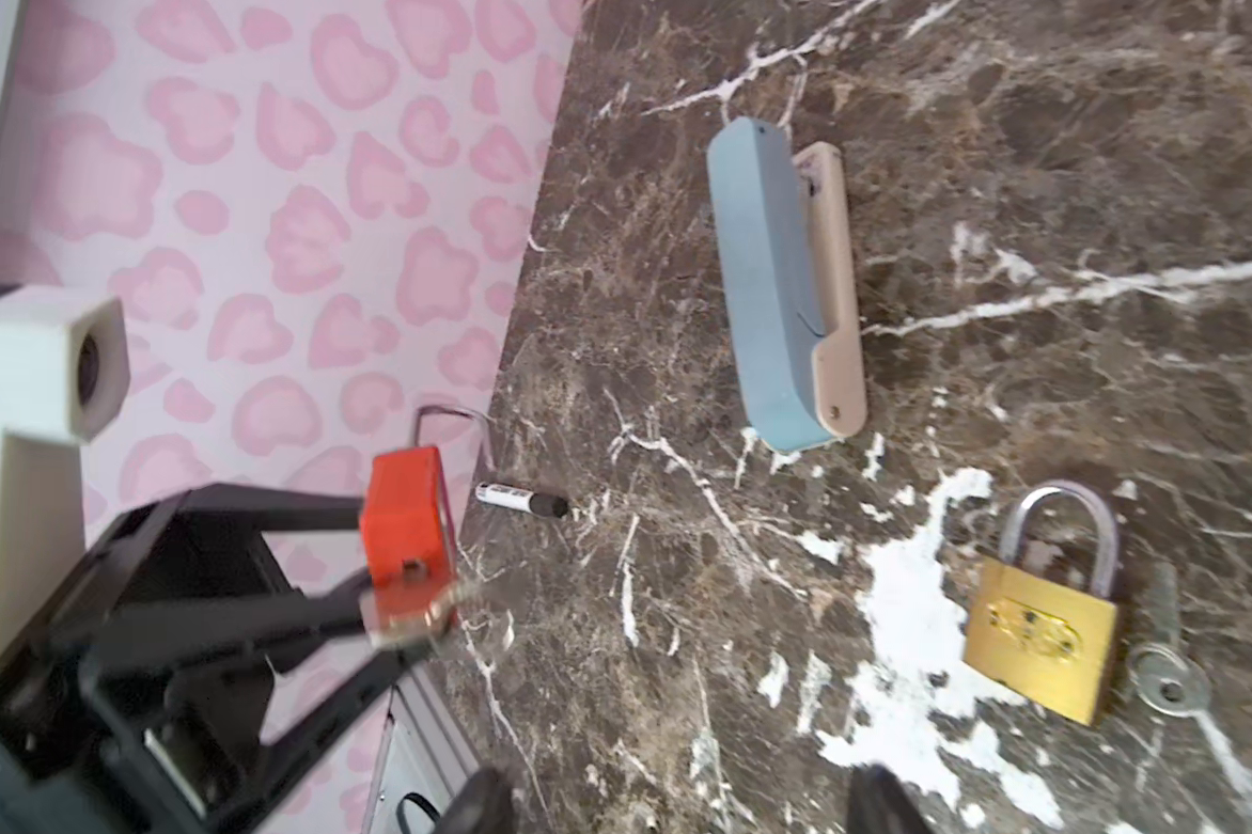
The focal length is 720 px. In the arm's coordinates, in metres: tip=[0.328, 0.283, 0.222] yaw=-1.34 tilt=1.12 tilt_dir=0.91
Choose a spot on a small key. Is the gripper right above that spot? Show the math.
Small key: at (1162, 654)
Spot straight below the gripper: (1215, 707)
Error right in the picture: about -0.010 m
Error up in the picture: about 0.015 m
Picture right, in the arm's axes = (cos(yaw), sin(yaw)) = (cos(-1.34), sin(-1.34)) = (0.229, -0.973)
Picture up, in the arm's axes = (-sin(yaw), cos(yaw)) = (0.973, 0.229)
Move = error right * picture right + error up * picture up = -0.010 * (0.229, -0.973) + 0.015 * (0.973, 0.229) = (0.012, 0.013) m
New position = tip + move = (0.328, 0.283) + (0.012, 0.013) = (0.340, 0.296) m
Distance to move = sqrt(0.012^2 + 0.013^2) = 0.018 m
Lined up (within 0.02 m)? 0.018 < 0.02, so yes
